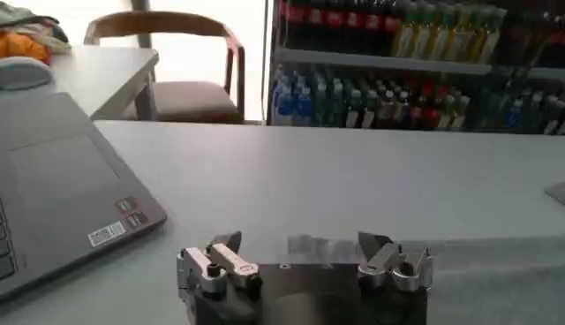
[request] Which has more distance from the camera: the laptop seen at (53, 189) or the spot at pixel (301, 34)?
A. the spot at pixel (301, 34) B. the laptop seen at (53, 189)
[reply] A
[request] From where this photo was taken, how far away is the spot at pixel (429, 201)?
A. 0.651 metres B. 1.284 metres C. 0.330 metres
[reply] C
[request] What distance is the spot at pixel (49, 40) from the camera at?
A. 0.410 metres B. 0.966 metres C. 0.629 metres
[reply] C
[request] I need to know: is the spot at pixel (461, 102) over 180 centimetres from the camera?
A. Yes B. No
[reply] B
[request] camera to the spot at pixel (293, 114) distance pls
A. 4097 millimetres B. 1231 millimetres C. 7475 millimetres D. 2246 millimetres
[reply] B
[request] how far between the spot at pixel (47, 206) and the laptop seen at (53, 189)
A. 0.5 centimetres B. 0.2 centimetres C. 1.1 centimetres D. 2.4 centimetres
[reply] D
